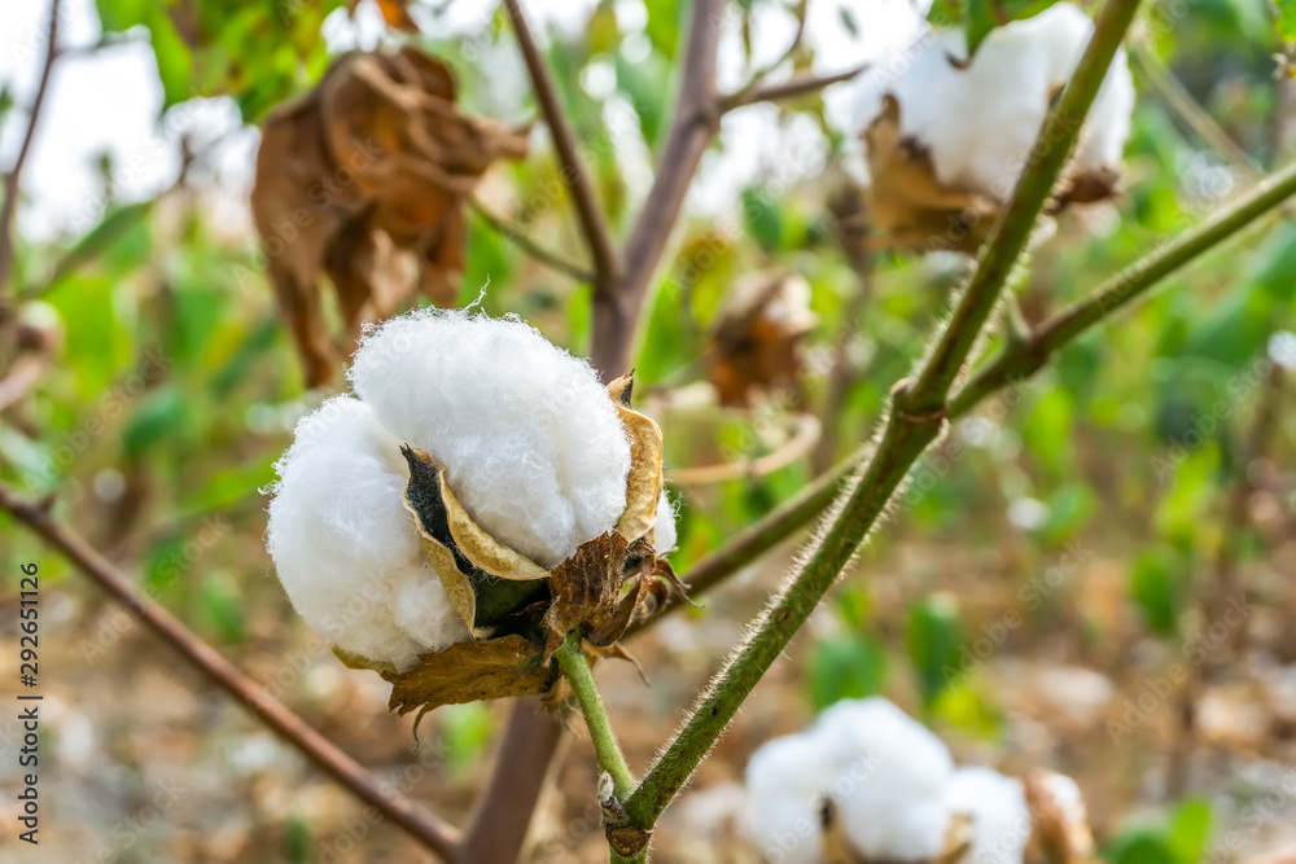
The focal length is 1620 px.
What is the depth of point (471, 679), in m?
0.230
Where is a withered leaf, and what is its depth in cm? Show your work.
Pixel: (368, 192)
Endpoints: (306, 378), (425, 55)
Size in pixels = √((425 - 306)² + (378 - 55)²) = 344 px
Real size ≈ 8.5 cm
Distance = focal length × real size / size in pixels = 1620 × 8.5 / 344 = 40.0 cm
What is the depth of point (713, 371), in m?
0.526
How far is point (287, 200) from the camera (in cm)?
39.4
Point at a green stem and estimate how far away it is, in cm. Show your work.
Pixel: (595, 714)
Endpoints: (568, 636), (626, 794)
Size in pixels = √((626 - 568)² + (794 - 636)²) = 168 px
Real size ≈ 2.3 cm
Distance = focal length × real size / size in pixels = 1620 × 2.3 / 168 = 22.2 cm
